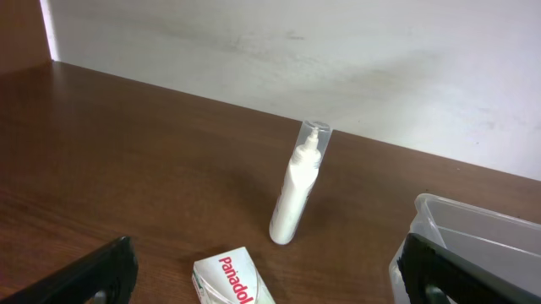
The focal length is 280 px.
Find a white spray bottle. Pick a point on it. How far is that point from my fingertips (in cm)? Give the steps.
Where the fingertips would meet: pixel (269, 249), depth ≈ 9.5 cm
White spray bottle: pixel (314, 134), depth ≈ 25.7 cm
Forward = object depth - fingertip depth = 25.7 - 9.5 = 16.2 cm
Right of the fingertips ≈ 4.1 cm
Down from the fingertips ≈ -5.0 cm
Straight-line distance = √(forward² + right² + down²) = √(16.2² + 4.1² + (-5.0)²) = 17.4 cm
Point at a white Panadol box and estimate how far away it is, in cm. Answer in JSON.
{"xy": [228, 281], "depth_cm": 22.8}
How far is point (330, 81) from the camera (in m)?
0.585
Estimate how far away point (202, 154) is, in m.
0.433
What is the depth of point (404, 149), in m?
0.620
